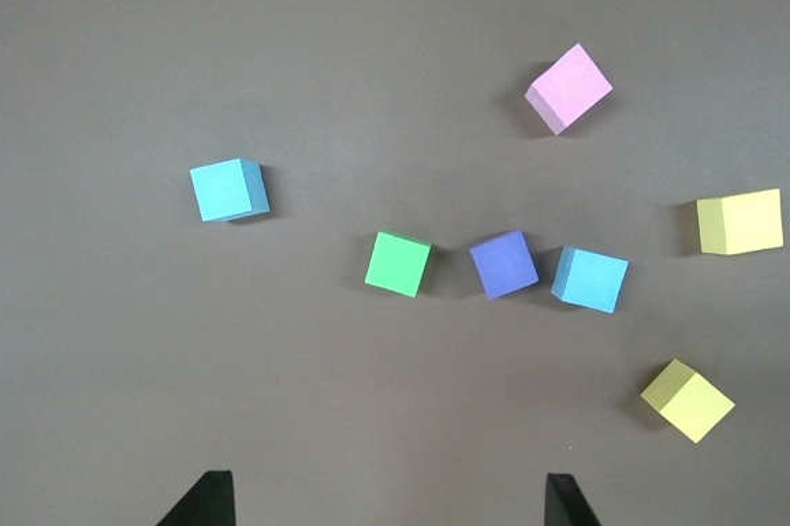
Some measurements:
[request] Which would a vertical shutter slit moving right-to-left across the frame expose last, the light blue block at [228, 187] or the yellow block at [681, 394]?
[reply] The light blue block.
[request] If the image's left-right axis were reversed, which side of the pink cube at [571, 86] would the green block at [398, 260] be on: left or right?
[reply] Right.
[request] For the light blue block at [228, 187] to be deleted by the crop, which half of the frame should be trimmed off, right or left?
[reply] Left.
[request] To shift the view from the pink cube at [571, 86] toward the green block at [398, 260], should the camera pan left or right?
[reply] Left.
